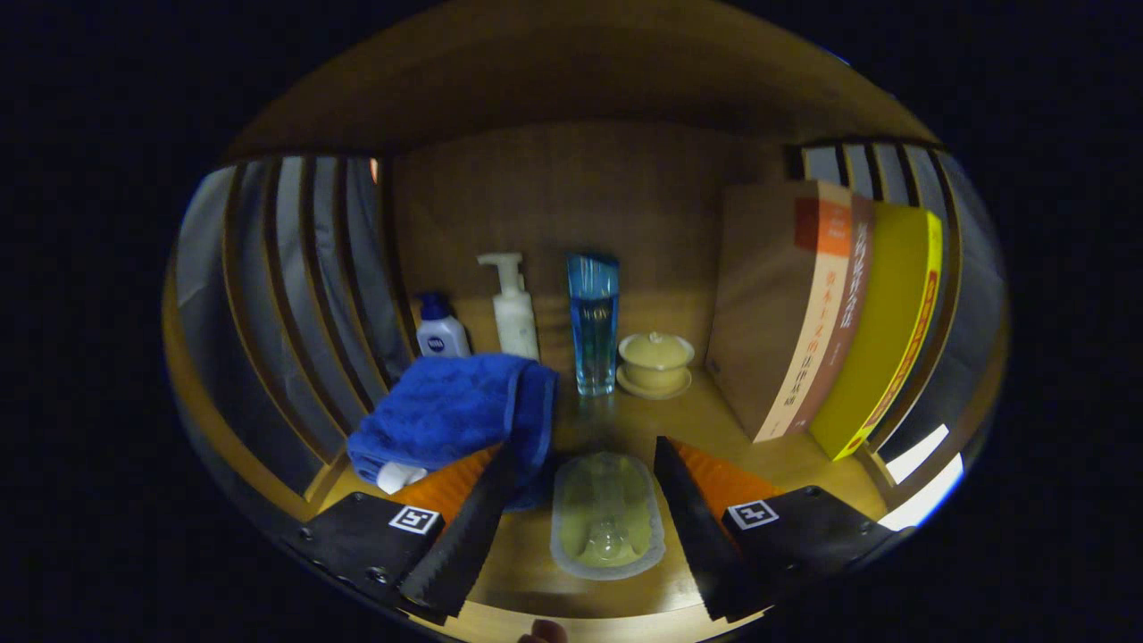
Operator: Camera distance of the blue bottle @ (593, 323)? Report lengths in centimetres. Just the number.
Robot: 31
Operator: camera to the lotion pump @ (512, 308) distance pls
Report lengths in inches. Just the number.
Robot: 13
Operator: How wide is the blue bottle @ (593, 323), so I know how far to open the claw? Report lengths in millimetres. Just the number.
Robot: 50
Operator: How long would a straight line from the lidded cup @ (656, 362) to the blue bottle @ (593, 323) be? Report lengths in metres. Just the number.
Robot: 0.08
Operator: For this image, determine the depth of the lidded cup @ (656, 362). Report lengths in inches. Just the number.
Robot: 12
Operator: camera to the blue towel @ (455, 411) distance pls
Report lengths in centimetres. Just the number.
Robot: 22
